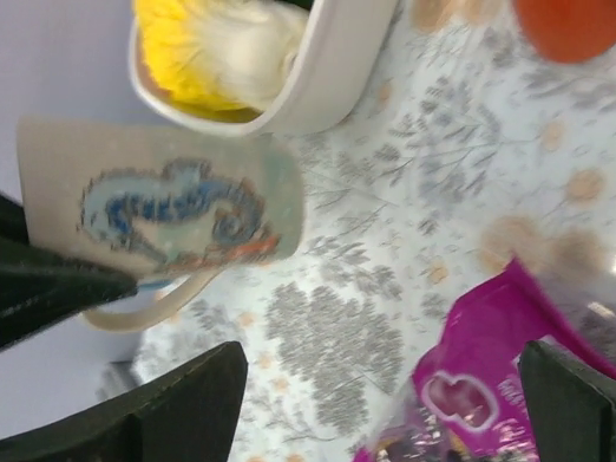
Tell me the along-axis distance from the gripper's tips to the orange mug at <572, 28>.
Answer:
7 in.
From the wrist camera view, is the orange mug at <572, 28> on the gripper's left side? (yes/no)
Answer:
No.
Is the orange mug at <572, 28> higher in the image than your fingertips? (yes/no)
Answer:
Yes.
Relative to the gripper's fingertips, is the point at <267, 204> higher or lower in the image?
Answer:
Higher.
